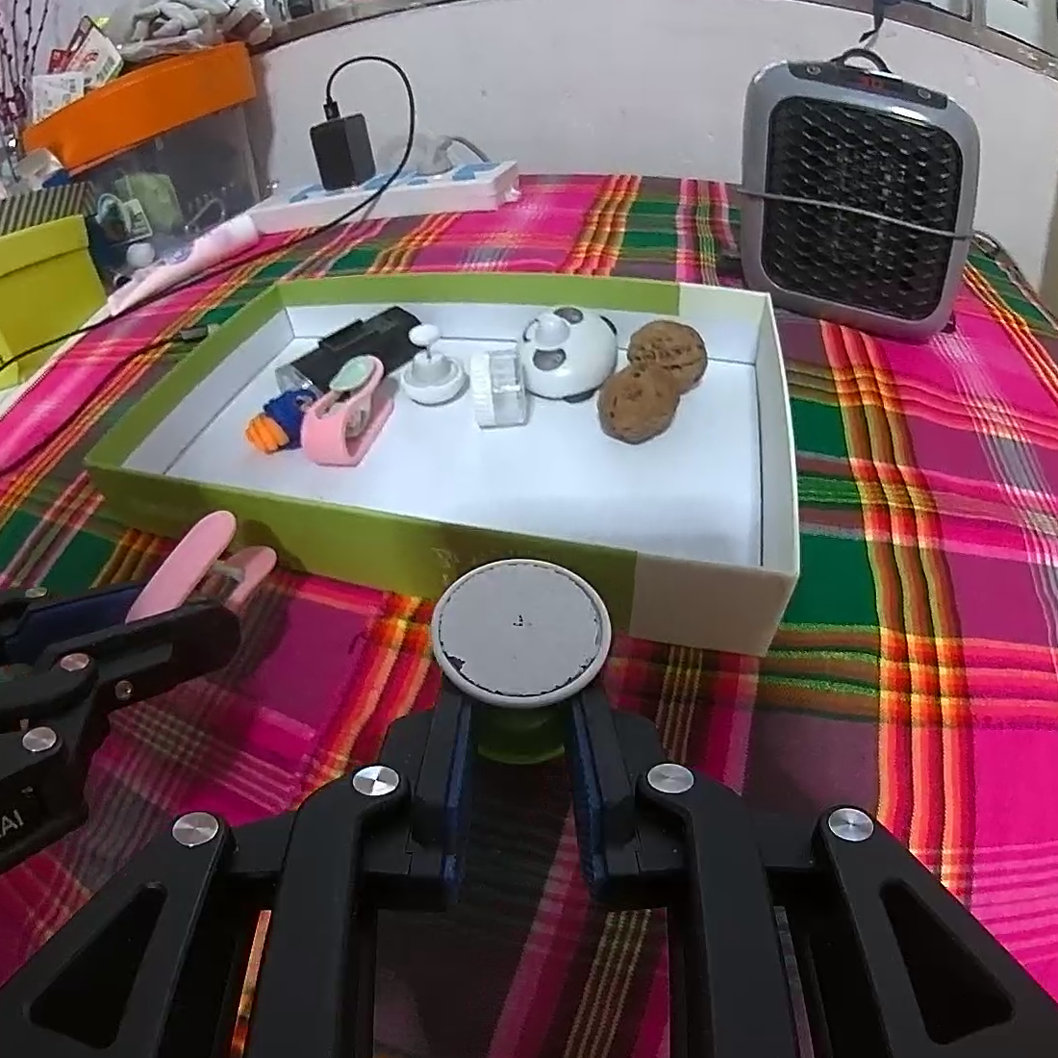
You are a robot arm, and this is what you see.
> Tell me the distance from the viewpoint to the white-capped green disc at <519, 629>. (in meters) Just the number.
0.108
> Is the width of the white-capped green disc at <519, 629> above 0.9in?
Yes.
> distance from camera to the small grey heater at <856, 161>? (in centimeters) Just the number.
19.3
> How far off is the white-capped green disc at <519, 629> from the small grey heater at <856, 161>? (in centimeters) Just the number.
24.7
